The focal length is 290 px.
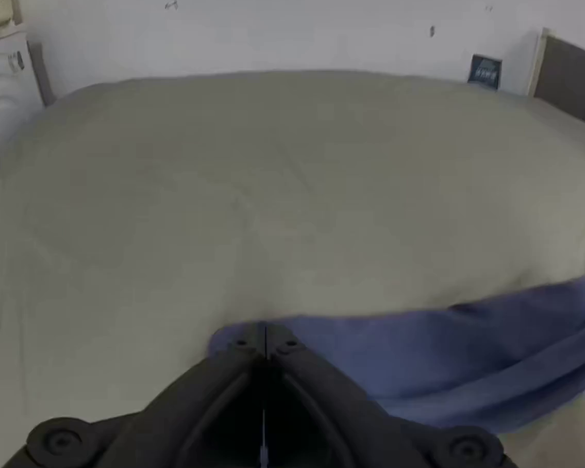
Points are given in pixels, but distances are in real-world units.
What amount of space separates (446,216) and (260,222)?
0.790ft

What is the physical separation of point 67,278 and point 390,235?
368 mm

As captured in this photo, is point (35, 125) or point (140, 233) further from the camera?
point (35, 125)

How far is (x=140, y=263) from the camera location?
28.3 centimetres

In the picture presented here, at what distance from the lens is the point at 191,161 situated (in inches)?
16.84

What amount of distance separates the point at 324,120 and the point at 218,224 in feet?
1.12

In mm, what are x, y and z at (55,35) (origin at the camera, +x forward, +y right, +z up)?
(707, -936, 768)

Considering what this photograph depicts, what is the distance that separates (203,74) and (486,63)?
1176mm

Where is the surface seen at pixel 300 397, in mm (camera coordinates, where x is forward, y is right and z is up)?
(74, 3, -46)

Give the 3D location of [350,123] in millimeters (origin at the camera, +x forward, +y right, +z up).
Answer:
(542, 117, 215)

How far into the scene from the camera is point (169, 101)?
65.3 centimetres

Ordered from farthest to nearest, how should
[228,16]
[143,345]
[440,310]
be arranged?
[228,16], [440,310], [143,345]

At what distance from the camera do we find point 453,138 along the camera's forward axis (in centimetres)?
51.9

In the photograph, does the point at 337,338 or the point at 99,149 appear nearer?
the point at 337,338

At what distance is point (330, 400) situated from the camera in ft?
0.22

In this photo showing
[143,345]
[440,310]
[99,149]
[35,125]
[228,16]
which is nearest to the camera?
[143,345]

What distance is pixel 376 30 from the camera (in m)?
0.86

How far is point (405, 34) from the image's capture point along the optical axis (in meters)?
0.87

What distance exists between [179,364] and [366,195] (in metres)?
0.29

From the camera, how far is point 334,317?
0.835 ft

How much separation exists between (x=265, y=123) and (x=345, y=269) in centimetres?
36.2

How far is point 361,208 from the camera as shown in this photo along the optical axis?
35.9cm

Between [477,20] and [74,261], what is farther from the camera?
[477,20]
